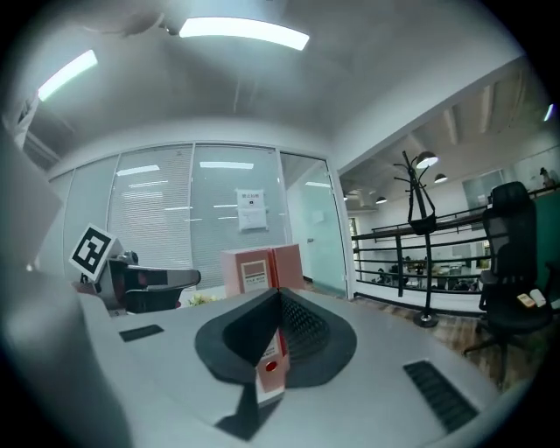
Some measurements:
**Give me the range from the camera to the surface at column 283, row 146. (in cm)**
181.3

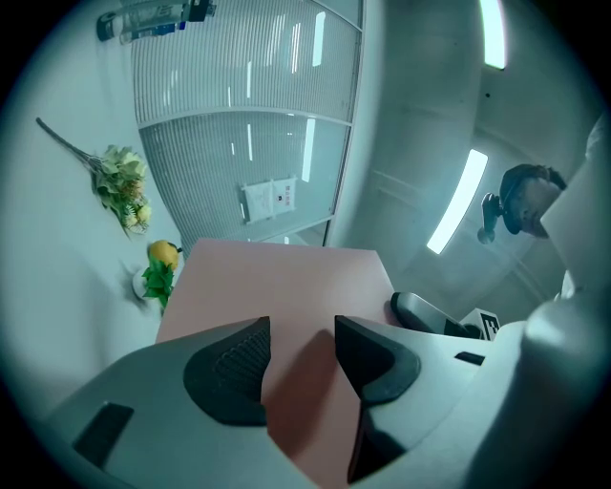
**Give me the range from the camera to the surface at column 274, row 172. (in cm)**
108.7

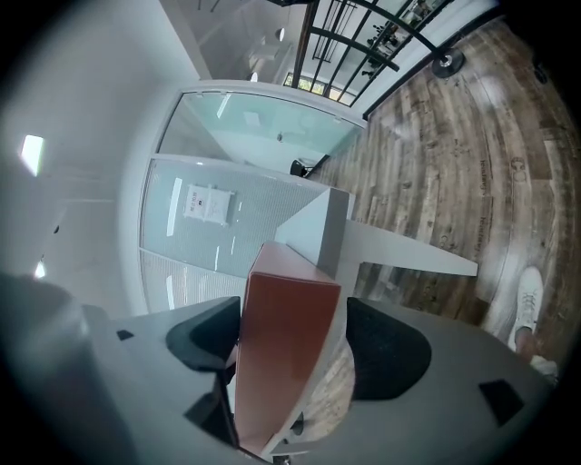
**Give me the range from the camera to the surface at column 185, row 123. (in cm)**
172.3

